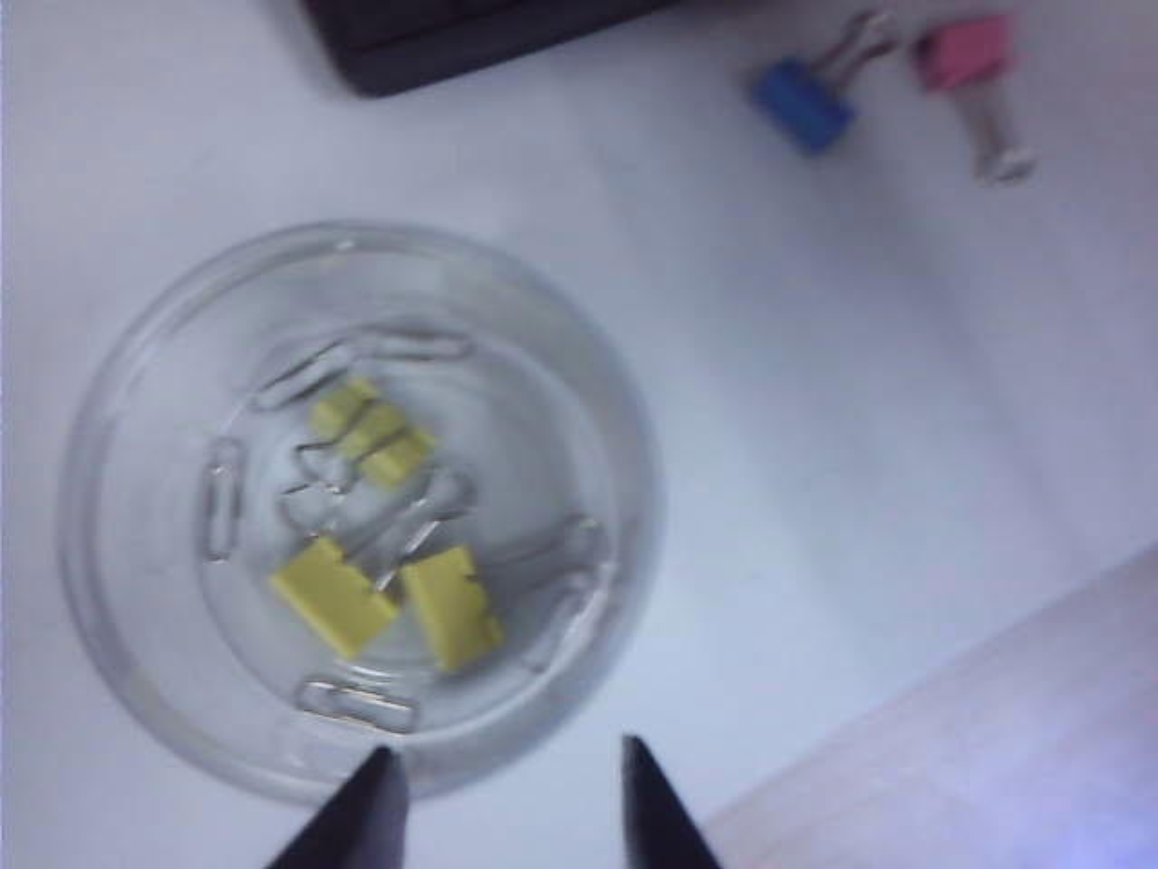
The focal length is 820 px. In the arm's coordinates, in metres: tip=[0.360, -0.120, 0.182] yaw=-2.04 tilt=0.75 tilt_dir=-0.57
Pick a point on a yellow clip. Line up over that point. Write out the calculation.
Yellow clip: pixel (447, 598)
Spot straight below the gripper: (508, 698)
Gap right in the picture ≈ -0.015 m
Gap up in the picture ≈ 0.023 m
Picture right, in the arm's axes = (cos(yaw), sin(yaw)) = (cos(-2.04), sin(-2.04)) = (-0.452, -0.892)
Picture up, in the arm's axes = (-sin(yaw), cos(yaw)) = (0.892, -0.452)
Move = gap right * picture right + gap up * picture up = -0.015 * (-0.452, -0.892) + 0.023 * (0.892, -0.452) = (0.027, 0.003) m
Target = tip + move = (0.360, -0.120) + (0.027, 0.003) = (0.387, -0.117) m
Distance to move = sqrt(0.027^2 + 0.003^2) = 0.027 m
Lined up already (within 0.02 m)? 0.027 >= 0.02, so no
